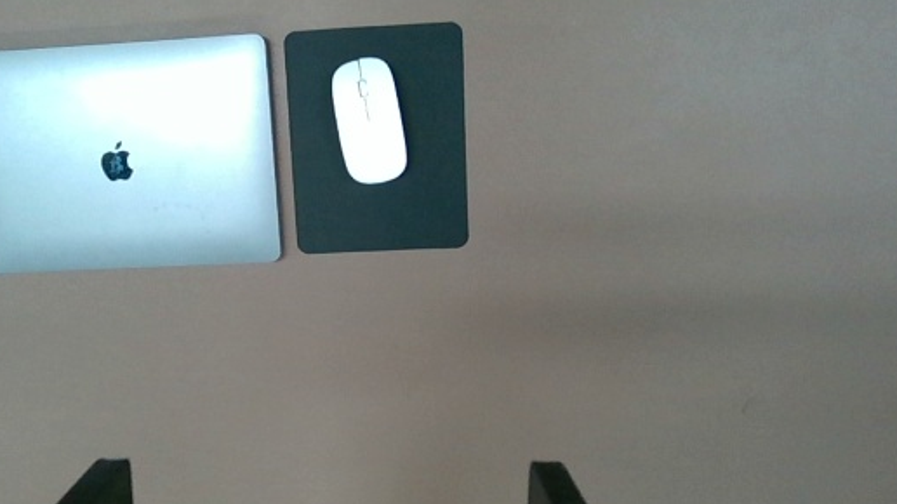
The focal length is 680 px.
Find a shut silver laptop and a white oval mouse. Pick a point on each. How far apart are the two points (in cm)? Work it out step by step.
Shut silver laptop: at (119, 153), depth: about 63.5 cm
White oval mouse: at (371, 122), depth: about 60.7 cm
Gap across the image: about 24.0 cm
Depth gap = 63.5 - 60.7 = 2.8 cm
Distance = sqrt(gap across the image^2 + depth gap^2) = sqrt(24.0^2 + 2.8^2) = 24.2 cm
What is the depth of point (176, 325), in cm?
66.7
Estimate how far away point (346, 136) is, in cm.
61.1
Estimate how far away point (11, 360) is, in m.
0.680
